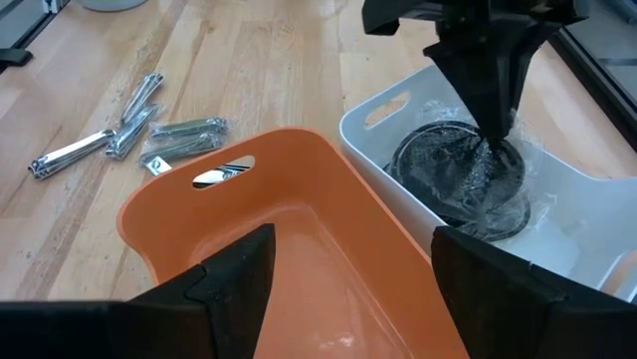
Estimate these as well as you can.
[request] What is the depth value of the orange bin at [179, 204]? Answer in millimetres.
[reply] 224
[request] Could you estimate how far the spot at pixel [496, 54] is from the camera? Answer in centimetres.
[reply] 19.5
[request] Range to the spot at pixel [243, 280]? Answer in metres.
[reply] 0.075
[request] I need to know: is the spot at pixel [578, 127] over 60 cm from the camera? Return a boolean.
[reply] False
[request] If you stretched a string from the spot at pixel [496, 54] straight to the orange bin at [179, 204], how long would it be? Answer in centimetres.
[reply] 22.9
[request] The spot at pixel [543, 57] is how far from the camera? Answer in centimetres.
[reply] 42.9
